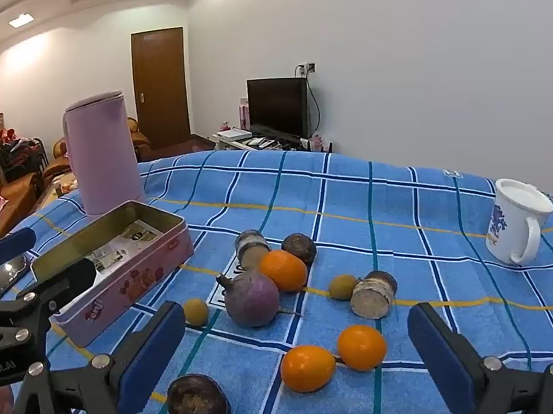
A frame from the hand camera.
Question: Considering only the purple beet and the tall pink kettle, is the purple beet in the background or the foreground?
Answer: the foreground

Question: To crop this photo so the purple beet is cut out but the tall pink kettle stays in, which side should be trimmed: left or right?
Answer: right

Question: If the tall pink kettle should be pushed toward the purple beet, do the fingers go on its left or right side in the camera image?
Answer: left

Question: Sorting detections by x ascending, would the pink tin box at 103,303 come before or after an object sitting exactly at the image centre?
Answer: before

